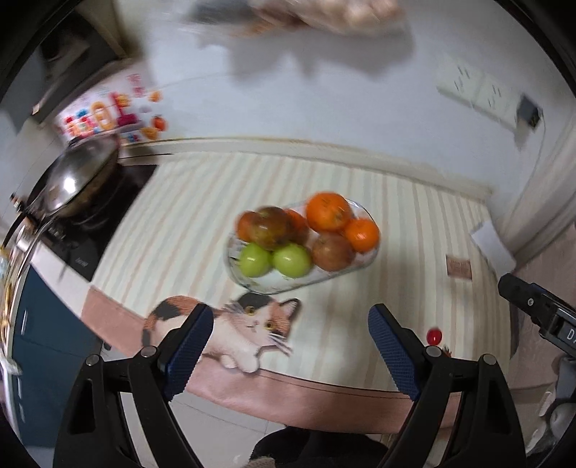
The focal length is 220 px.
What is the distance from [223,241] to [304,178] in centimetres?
23.4

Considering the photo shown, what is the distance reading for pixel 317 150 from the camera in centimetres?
50.0

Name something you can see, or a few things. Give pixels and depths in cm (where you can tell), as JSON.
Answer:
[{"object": "wall", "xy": [324, 90], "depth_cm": 36.9}, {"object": "wok", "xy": [77, 179]}, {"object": "glass fruit plate", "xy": [259, 284]}]

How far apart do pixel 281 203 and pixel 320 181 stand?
10.8 cm

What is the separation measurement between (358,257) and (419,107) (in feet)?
1.12

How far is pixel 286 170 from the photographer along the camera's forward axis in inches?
20.14

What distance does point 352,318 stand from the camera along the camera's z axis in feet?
1.09

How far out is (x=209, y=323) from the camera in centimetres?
10.4

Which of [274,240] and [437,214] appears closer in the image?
[274,240]

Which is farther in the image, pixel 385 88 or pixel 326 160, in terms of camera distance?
pixel 326 160

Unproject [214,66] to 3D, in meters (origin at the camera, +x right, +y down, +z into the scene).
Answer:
(-0.166, -0.389, 0.347)

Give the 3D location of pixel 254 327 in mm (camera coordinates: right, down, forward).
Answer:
(-56, 133, 333)

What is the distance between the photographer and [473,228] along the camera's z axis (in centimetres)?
40.8

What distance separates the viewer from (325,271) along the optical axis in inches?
14.22

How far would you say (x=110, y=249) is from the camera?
0.42 m

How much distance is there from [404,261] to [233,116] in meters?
0.51

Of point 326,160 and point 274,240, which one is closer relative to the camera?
point 274,240

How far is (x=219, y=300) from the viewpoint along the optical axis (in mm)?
358
